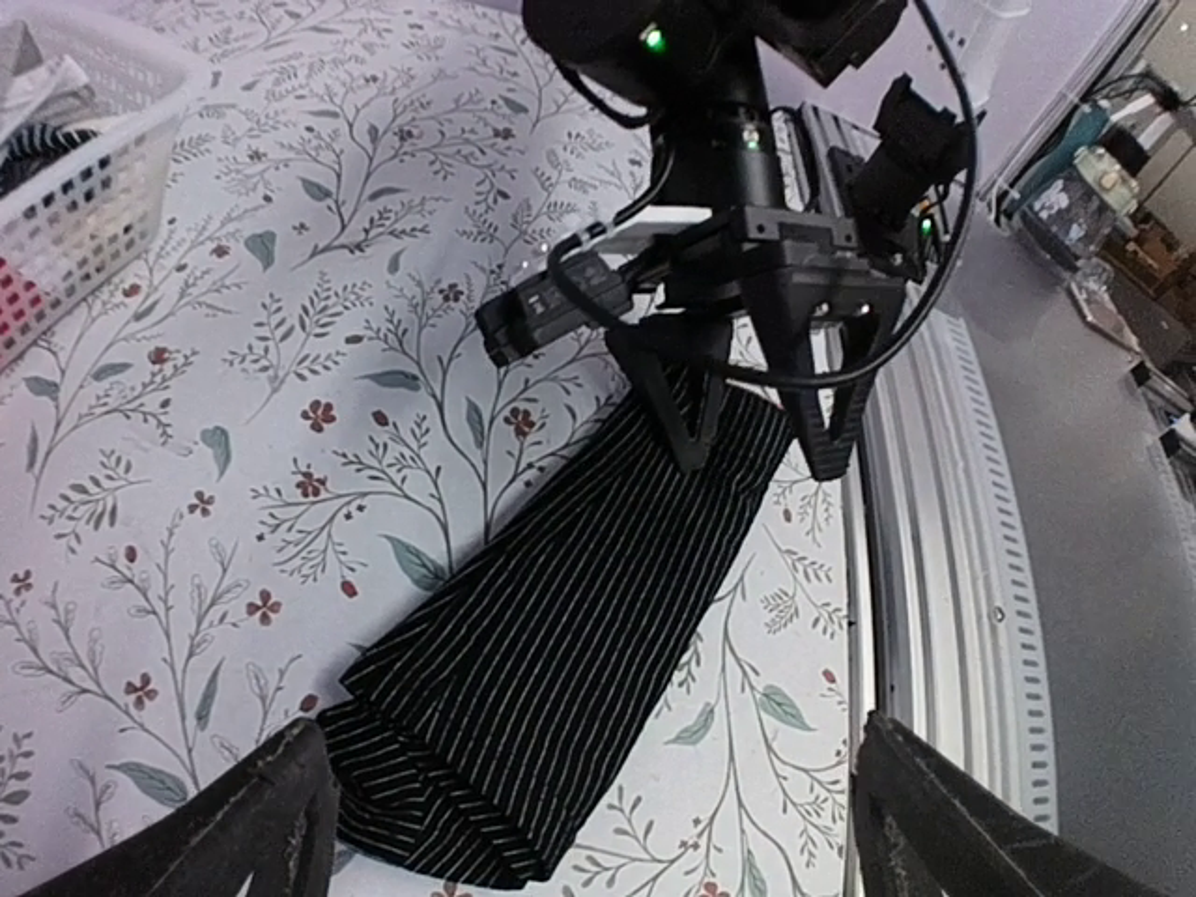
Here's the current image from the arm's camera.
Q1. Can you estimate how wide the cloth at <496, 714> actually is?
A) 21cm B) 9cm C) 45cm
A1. B

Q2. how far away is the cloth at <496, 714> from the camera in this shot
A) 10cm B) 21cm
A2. B

